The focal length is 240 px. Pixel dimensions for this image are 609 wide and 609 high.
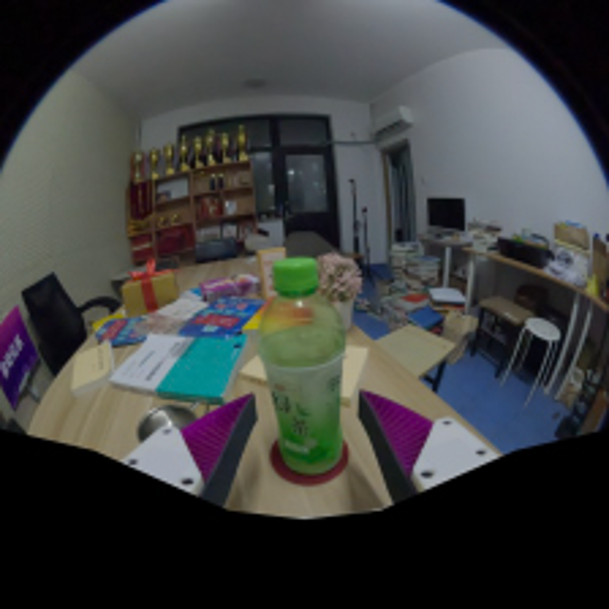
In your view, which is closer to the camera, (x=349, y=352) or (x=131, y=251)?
(x=349, y=352)

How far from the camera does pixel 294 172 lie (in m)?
3.151

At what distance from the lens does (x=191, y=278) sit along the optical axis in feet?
3.702

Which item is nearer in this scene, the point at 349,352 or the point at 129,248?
the point at 349,352

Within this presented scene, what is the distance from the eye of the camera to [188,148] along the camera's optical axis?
2.519 m

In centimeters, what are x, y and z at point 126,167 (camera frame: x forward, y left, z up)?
(204.6, 243.1, 184.1)

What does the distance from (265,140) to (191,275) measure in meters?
2.781

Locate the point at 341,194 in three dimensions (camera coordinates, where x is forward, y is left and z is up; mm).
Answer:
(3436, -553, 1709)

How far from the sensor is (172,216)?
2.671m

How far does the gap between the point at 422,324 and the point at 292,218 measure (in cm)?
256.4

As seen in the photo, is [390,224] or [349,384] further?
[390,224]

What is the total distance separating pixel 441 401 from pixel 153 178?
11.580 feet

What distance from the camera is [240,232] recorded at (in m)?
3.005

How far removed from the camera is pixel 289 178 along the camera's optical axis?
315.8cm

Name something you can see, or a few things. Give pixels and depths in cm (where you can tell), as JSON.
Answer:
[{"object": "black chair", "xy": [55, 319]}, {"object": "green screw cap", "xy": [297, 275], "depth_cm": 14.0}, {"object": "dark monitor", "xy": [447, 216], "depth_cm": 216.0}, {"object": "cluttered light wooden table", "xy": [387, 373], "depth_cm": 36.4}, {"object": "round dark red coaster", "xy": [308, 479], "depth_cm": 20.0}, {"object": "teal book", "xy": [197, 362], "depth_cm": 39.2}]

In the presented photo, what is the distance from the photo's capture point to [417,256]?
2.221 metres

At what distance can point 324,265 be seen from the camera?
0.466 metres

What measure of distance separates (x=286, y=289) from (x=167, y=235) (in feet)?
10.724
